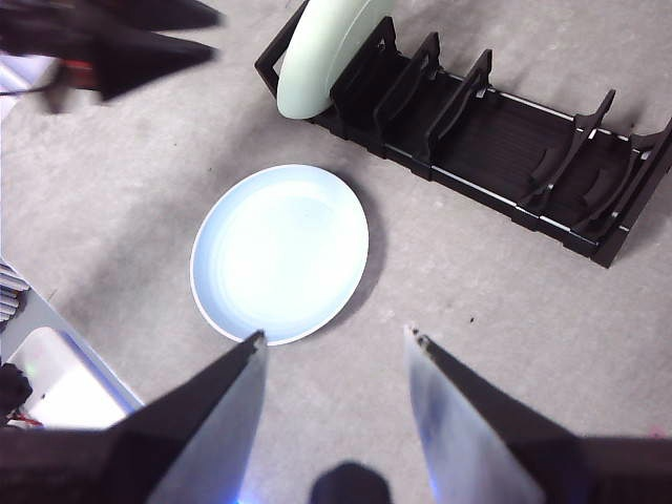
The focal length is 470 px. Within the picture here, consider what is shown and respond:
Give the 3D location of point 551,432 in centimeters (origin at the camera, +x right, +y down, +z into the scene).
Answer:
(3.6, 3.1, 8.2)

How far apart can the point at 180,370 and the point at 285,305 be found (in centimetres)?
13.2

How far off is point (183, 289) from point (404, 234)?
25.8cm

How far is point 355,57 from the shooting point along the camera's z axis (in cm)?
48.3

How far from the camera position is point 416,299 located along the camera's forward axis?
45.4cm

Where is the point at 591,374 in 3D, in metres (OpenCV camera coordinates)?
(0.201, 0.101, 0.387)

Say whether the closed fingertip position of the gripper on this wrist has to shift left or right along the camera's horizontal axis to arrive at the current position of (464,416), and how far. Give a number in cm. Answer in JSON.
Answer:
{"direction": "right", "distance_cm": 2.3}

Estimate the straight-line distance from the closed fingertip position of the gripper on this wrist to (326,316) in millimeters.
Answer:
328

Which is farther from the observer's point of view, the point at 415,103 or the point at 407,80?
the point at 415,103

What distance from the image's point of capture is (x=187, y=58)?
0.36m

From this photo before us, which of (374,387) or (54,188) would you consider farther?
(54,188)

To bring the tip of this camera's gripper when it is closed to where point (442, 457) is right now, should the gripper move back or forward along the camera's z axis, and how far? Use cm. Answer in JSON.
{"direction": "back", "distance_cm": 3.0}

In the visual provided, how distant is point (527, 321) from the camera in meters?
0.42

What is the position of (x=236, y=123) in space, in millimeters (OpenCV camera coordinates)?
(-138, -163, 606)

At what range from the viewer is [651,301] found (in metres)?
0.39

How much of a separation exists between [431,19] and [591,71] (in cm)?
19.7

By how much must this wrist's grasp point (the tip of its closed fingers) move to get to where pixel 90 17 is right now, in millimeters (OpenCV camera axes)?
(-174, -186, 192)

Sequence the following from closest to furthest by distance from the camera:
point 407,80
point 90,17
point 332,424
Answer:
point 90,17 < point 332,424 < point 407,80

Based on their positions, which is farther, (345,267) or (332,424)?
(345,267)

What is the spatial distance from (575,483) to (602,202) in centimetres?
41.3

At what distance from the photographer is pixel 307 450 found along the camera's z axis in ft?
1.42

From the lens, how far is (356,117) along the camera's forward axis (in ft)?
1.72

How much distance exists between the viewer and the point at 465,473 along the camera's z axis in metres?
0.09

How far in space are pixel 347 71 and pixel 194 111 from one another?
0.25m

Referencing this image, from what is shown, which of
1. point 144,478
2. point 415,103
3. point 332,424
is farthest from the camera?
point 415,103

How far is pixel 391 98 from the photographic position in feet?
1.53

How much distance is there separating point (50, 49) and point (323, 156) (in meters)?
0.28
